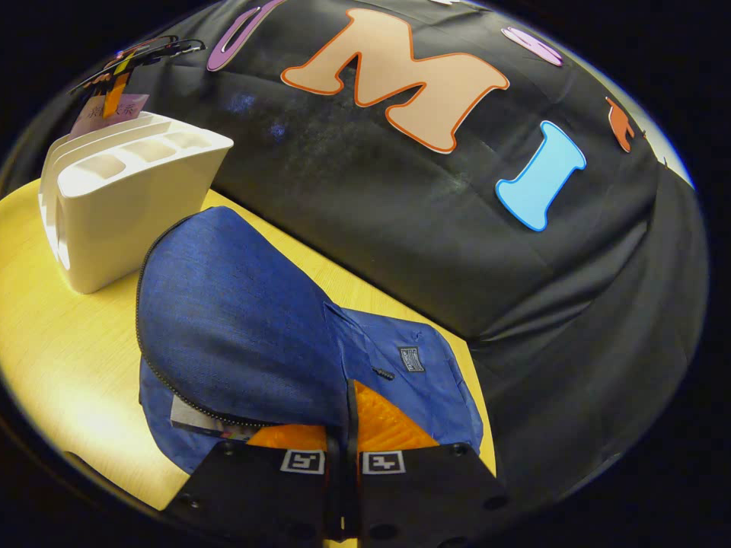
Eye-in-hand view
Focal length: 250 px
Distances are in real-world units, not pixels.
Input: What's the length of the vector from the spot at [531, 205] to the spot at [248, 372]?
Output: 55.4 cm
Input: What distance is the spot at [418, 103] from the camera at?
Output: 32.4 cm
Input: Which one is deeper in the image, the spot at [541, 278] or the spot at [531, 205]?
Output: the spot at [541, 278]
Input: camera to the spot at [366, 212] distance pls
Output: 45.3 cm
